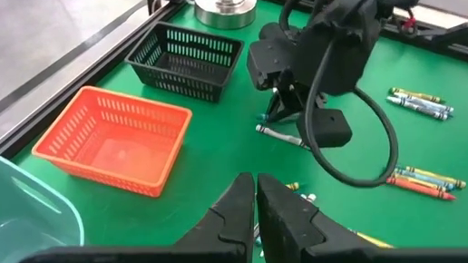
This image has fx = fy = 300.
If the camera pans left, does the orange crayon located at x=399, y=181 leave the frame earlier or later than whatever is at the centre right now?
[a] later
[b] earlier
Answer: [b] earlier
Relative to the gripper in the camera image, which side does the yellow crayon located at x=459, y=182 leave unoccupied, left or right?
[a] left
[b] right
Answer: [a] left
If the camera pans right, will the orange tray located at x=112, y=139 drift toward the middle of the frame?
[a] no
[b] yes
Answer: [a] no
